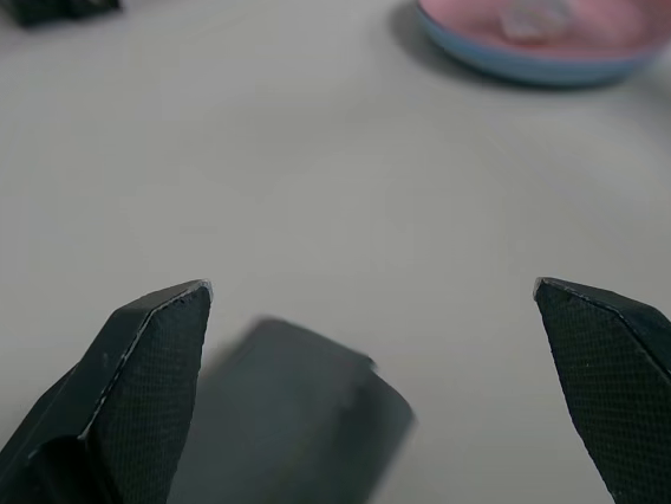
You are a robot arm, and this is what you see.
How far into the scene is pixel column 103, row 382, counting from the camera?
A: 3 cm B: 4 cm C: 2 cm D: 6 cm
D
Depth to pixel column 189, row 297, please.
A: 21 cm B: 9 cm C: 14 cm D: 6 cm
B
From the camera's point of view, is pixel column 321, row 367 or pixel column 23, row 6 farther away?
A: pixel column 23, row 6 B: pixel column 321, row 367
A
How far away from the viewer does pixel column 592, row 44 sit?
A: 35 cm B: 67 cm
A
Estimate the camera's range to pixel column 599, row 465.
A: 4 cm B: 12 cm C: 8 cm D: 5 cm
C
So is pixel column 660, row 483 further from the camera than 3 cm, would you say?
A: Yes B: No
A
